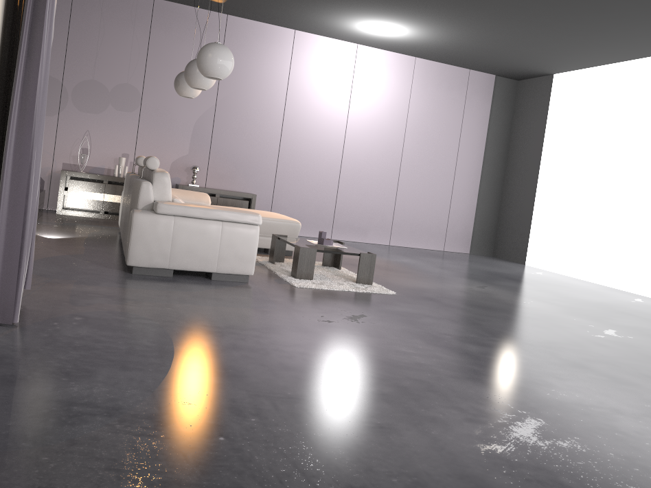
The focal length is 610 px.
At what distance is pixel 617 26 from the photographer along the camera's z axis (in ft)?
21.8

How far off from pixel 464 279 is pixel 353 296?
244 cm

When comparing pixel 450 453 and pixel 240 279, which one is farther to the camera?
pixel 240 279

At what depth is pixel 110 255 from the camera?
16.5 ft

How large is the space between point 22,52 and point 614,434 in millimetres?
2893

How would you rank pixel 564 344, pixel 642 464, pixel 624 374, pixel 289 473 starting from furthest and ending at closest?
pixel 564 344, pixel 624 374, pixel 642 464, pixel 289 473

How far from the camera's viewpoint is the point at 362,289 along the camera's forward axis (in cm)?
500

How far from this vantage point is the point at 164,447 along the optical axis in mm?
1795

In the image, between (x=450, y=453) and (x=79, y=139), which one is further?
(x=79, y=139)

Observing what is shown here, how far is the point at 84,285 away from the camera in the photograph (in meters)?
3.79

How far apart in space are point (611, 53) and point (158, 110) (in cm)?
603

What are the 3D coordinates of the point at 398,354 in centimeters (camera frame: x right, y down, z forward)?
(38, 57, 318)

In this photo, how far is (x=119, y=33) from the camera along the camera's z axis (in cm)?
792

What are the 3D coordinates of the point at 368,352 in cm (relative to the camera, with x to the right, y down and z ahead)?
(22, 55, 314)

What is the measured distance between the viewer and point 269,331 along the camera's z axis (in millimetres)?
3277

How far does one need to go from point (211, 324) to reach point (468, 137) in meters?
7.61

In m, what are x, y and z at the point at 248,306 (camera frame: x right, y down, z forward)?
(-0.48, 0.39, 3.83)

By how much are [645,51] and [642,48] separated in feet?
0.45

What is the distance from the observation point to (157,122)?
825cm

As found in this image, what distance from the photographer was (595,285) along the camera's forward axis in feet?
26.2

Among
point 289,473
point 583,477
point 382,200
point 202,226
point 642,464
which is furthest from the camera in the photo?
point 382,200

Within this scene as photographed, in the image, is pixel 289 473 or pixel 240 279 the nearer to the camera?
pixel 289 473

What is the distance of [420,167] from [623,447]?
766 cm
